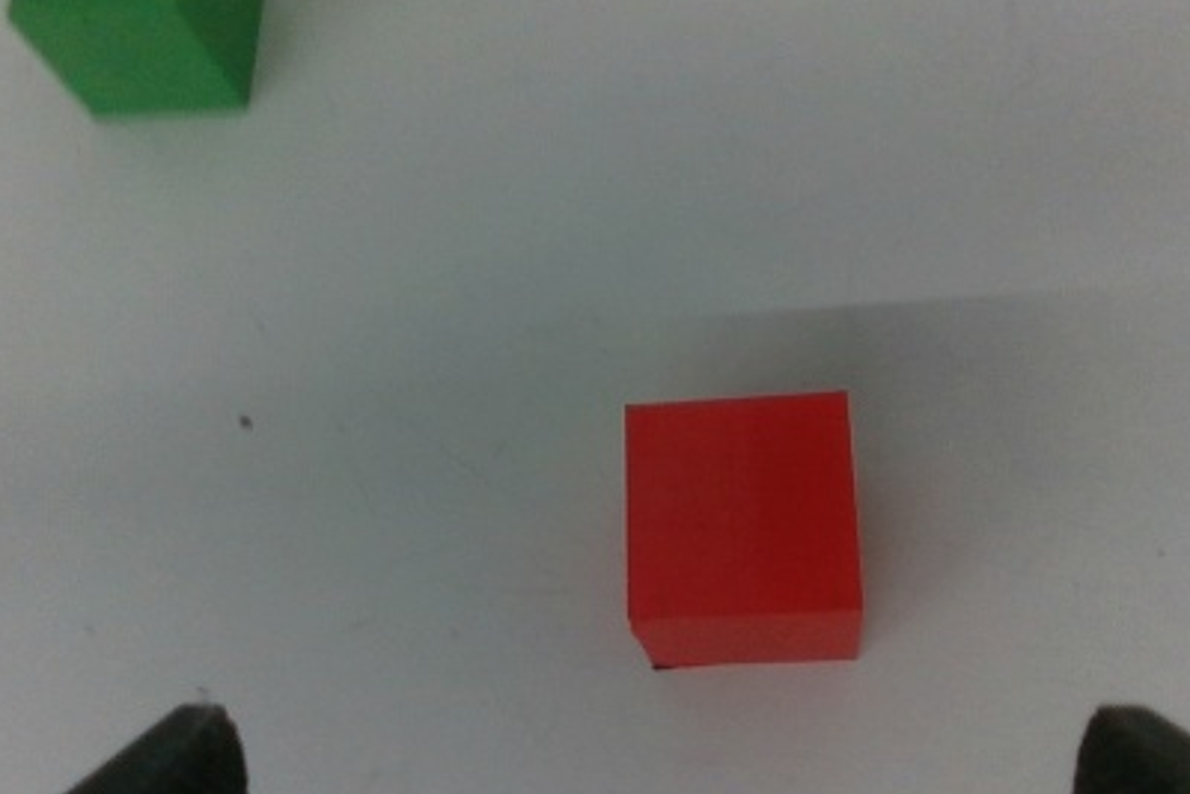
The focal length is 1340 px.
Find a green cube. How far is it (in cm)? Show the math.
Position in the image: (138, 1)
Edge pixels: (10, 16), (260, 16)
Size in the image = 260 - 10 = 250 px
Physical size ≈ 7.2 cm
Depth = focal length · physical size / size in the image = 1340 · 7.2 / 250 = 38.6 cm
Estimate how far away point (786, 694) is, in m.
0.327
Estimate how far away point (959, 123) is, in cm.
37.2
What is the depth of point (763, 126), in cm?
38.1
